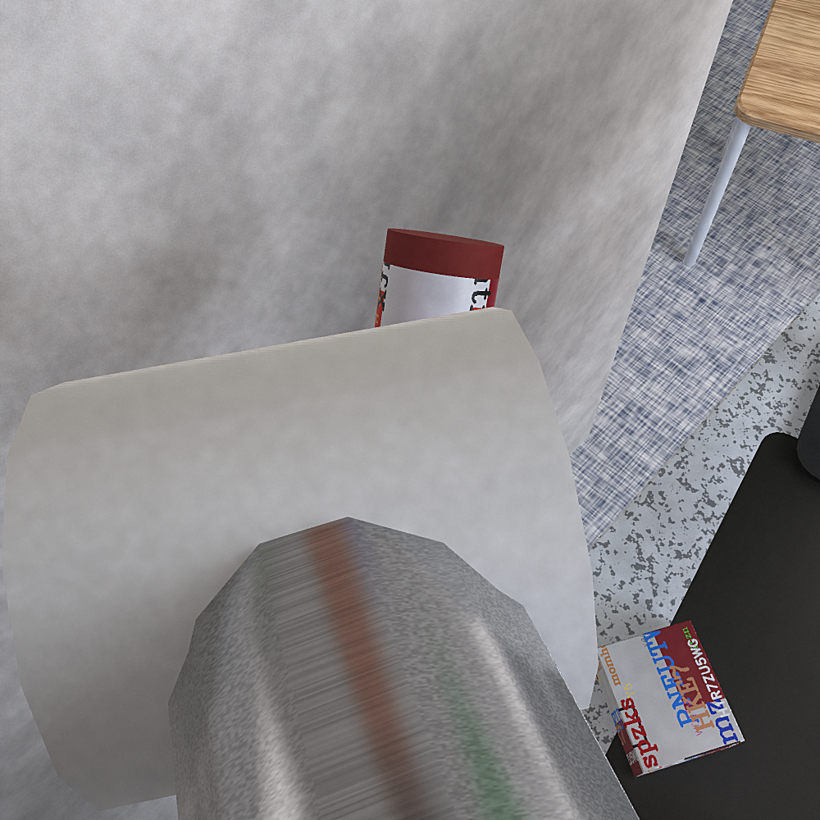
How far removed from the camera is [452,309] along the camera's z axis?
37.2cm

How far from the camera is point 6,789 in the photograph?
0.758 m

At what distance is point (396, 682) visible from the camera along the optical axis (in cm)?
14.0

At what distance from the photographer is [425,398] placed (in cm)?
18.3

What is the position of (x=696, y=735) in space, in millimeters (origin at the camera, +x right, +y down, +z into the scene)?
(194, 220, 563)

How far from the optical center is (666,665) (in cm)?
58.6

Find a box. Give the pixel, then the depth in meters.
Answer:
(665, 699), 0.575 meters

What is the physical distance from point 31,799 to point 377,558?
82.1cm

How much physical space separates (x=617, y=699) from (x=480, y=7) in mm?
485

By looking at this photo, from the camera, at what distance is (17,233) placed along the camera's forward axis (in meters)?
0.405

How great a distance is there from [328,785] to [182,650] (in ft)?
0.172

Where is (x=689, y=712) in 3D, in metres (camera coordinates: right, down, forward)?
(0.191, 0.207, 0.570)

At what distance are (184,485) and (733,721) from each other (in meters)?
0.513

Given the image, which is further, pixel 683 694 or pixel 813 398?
pixel 813 398

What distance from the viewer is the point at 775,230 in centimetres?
203.2

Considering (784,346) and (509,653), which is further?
(784,346)

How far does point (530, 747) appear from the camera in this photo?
135 mm

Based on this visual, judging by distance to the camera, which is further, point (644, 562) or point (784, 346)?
point (784, 346)
